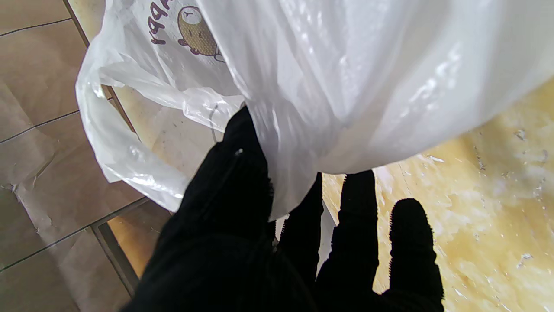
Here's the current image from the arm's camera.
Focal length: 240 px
### How far away from the viewer does the spot at pixel (529,267) sit? Tell me briefly.
Roughly 0.172 m.

### how far between the spot at pixel (475,265) and the spot at pixel (486,295)
Tell me briefly.
Roughly 0.034 m.

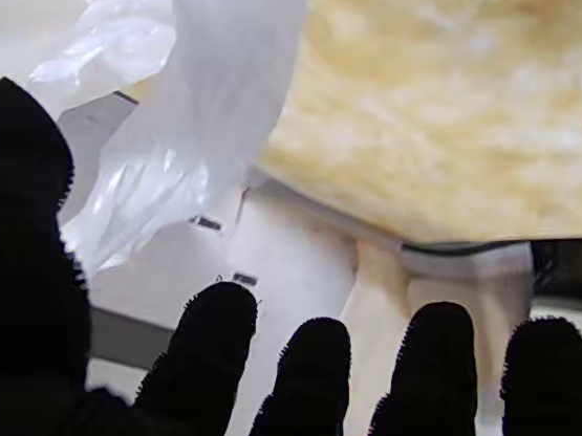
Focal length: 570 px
### How far away from the viewer does the spot at pixel (489,263) sit? Tell me briefly.
Roughly 0.517 m.

### how far between the spot at pixel (448,181) and the spot at pixel (327,4)
Tell me briefly.
Roughly 0.174 m.

